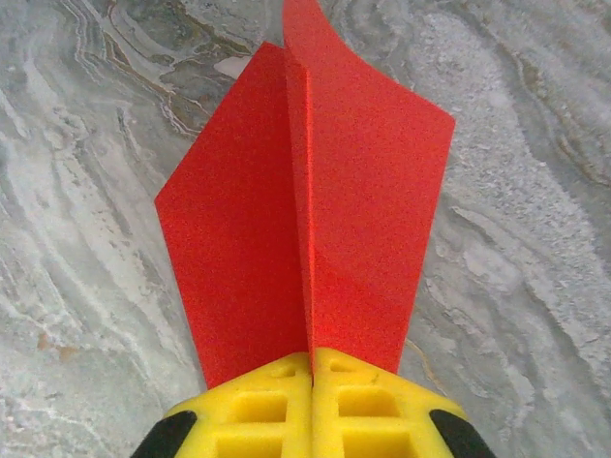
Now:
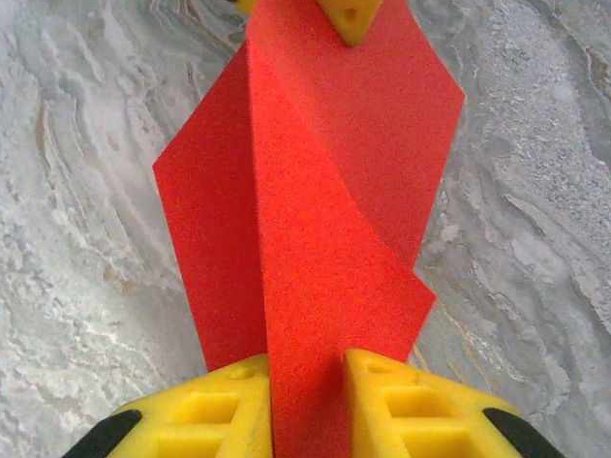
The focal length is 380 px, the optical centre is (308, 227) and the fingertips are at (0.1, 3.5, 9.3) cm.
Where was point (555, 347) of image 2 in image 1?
[516, 356]
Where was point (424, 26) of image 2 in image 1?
[358, 48]
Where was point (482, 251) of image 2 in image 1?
[434, 267]
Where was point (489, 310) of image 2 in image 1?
[447, 327]
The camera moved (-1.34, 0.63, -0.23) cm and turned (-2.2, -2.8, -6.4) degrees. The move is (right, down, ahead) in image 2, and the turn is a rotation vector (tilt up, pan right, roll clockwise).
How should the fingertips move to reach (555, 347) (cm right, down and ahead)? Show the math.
Match in image 1: (516, 356)
Lens distortion: small
Without the rotation = (516, 356) rotated by (2.2, 2.8, 6.4) degrees = (522, 367)
Parallax in x = 522 − 555 = -33 px
Pixels from centre = 522 − 308 = 214 px
Depth = (focal length × move right − pixels from centre × move ahead) / parallax = (380 × (-1.34) − 214 × (-0.23)) / (-33) = (-509.2 − (-49.22)) / (-33) = -459.98 / (-33) = 13.9 cm
Right of the camera ≈ 9.2 cm
Down from the camera ≈ 4.5 cm
Offset = (right, down, depth) − fingertips = (9.2, 4.5, 13.9) − (0.1, 3.5, 9.3) = (9.1, 1.0, 4.6) cm
Between the fingers? no
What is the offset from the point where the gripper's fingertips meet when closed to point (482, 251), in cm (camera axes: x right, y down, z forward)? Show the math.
Match in image 1: (434, 267)
Lens distortion: small
Without the rotation = (434, 267) rotated by (2.2, 2.8, 6.4) degrees = (450, 268)
Parallax in x = 450 − 482 = -32 px
Pixels from centre = 450 − 308 = 142 px
Depth = (focal length × move right − pixels from centre × move ahead) / parallax = (380 × (-1.34) − 142 × (-0.23)) / (-32) = (-509.2 − (-32.66)) / (-32) = -476.54 / (-32) = 14.9 cm
Right of the camera = (x − centre x) × depth / focal length = (482 − 308) × 14.9 / 380 = 6.8 cm
Down from the camera = (y − centre y) × depth / focal length = (251 − 227) × 14.9 / 380 = 0.9 cm
Offset = (right, down, depth) − fingertips = (6.8, 0.9, 14.9) − (0.1, 3.5, 9.3) = (6.7, -2.6, 5.6) cm
Between the fingers? no
